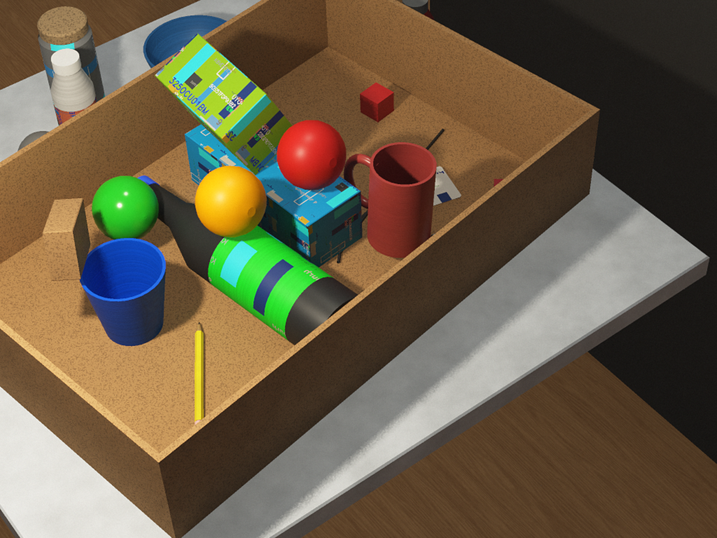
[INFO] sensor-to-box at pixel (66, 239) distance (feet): 4
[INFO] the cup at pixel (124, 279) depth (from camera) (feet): 5
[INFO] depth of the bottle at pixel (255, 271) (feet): 5
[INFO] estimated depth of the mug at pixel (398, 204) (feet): 5
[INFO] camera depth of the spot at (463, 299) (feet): 5
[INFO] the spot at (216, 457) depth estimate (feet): 4
